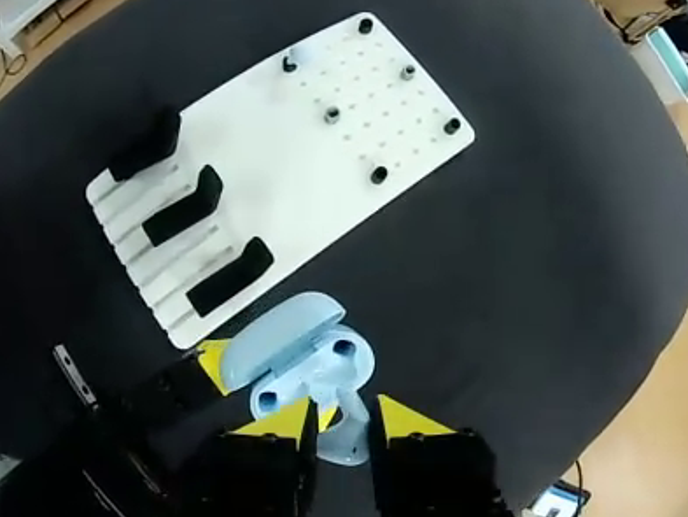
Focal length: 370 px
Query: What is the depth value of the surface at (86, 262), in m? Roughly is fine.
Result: 0.25 meters
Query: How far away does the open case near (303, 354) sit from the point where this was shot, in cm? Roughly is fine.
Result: 13 centimeters
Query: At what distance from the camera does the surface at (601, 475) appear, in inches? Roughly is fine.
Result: 39 inches
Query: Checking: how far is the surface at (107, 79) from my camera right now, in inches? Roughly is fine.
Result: 10 inches
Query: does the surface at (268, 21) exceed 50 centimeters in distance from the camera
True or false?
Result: false
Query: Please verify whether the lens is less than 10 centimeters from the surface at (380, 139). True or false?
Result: false
